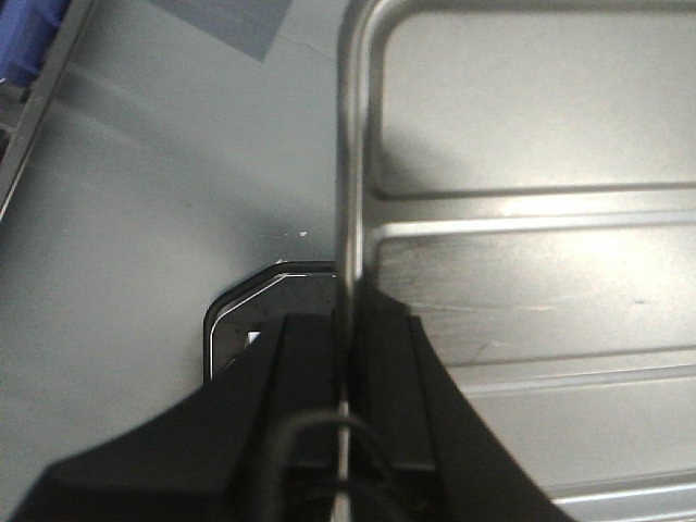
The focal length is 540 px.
please estimate depth for the spot at pixel <572, 110>
I need it in millimetres.
Approximately 139 mm
Can you estimate how far the spot at pixel <181, 238> is from the tray at <522, 218> (millimetres)?
Approximately 850 mm
I need the actual distance from the spot at pixel <82, 371> to the spot at pixel <556, 165>, not the on-screen one. I need it in millimetres.
Approximately 997 mm
